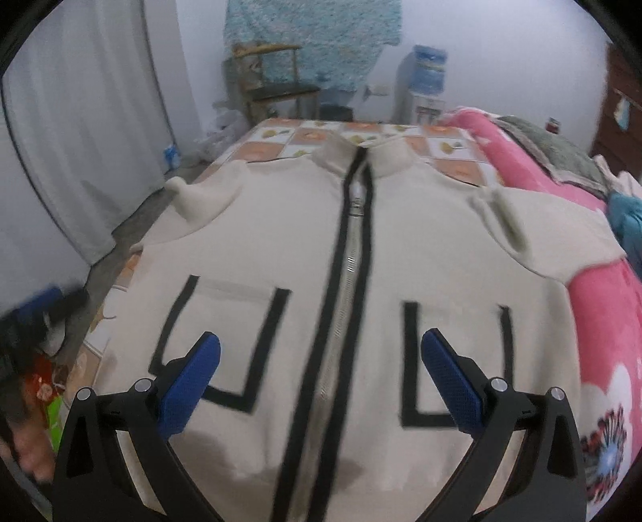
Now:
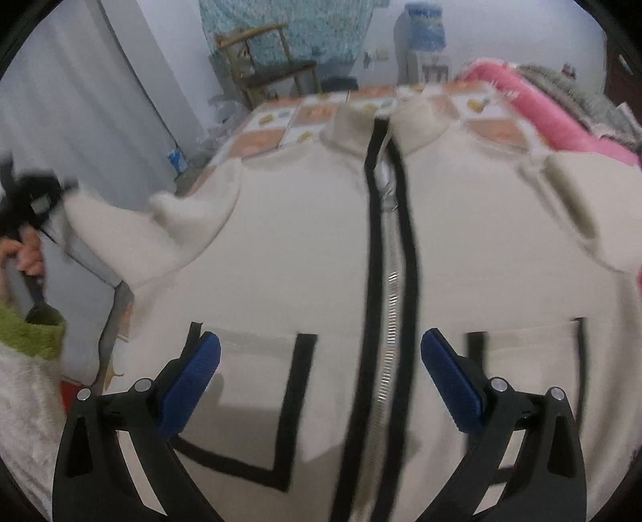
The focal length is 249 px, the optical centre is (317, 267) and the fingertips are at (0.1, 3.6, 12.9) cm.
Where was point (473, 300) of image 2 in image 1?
[412, 281]
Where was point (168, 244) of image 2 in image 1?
[177, 218]
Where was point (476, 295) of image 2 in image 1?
[416, 278]
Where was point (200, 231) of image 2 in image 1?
[204, 211]
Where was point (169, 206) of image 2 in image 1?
[184, 189]
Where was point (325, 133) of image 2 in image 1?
[317, 153]
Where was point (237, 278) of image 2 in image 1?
[232, 246]
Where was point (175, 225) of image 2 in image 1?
[186, 204]
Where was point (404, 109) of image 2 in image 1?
[383, 143]
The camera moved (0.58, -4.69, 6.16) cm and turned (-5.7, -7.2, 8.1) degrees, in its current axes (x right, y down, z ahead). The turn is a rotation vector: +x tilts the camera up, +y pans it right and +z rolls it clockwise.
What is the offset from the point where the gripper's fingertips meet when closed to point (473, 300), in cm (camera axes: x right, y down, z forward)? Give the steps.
In image 1: (412, 281)
Lens distortion: too large to triangulate
Depth ~ 14.8 cm
Right of the camera ~ 10.9 cm
Down from the camera ~ 2.4 cm
From the fingertips = (right, down, depth) - fingertips = (10.9, 2.4, 14.8) - (0.1, 3.6, 12.9) = (10.8, -1.2, 1.9) cm
Is that point where the fingertips would close? no
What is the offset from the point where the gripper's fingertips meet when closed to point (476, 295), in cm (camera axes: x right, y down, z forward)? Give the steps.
In image 1: (416, 278)
Lens distortion: too large to triangulate
Depth ~ 14.9 cm
Right of the camera ~ 11.3 cm
Down from the camera ~ 2.0 cm
From the fingertips = (right, down, depth) - fingertips = (11.3, 2.0, 14.9) - (0.1, 3.6, 12.9) = (11.2, -1.6, 2.0) cm
Is that point where the fingertips would close? no
